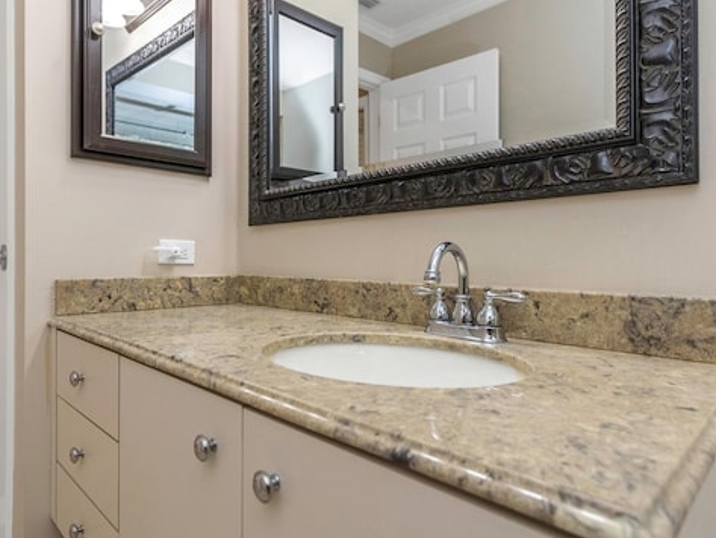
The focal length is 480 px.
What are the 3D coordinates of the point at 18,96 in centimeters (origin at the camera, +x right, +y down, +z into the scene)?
(-88, -45, 117)

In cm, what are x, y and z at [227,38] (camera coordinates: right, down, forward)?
(-44, -78, 157)

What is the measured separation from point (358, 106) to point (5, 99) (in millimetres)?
957

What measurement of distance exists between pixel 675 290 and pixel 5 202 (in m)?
1.54

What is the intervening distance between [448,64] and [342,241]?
0.50 meters

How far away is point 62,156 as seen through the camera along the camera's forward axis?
1215 millimetres

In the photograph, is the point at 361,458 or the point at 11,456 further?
the point at 11,456

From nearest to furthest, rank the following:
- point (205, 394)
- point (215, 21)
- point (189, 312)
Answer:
point (205, 394), point (189, 312), point (215, 21)

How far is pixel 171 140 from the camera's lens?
141cm

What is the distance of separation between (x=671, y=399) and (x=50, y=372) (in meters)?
1.30

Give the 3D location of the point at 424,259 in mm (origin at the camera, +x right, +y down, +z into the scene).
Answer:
(150, -21, 1107)

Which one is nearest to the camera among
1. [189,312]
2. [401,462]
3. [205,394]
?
[401,462]

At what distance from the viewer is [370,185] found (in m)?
1.20

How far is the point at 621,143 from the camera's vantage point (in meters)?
0.83

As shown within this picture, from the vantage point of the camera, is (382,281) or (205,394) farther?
(382,281)

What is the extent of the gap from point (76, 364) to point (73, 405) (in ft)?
0.33

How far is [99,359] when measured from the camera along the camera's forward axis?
3.07 feet

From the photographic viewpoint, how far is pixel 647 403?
53 cm

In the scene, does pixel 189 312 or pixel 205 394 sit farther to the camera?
pixel 189 312

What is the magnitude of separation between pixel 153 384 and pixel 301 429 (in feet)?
1.21

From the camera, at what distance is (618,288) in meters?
0.85

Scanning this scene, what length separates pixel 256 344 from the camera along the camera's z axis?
0.84m

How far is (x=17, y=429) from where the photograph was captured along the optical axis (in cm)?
120
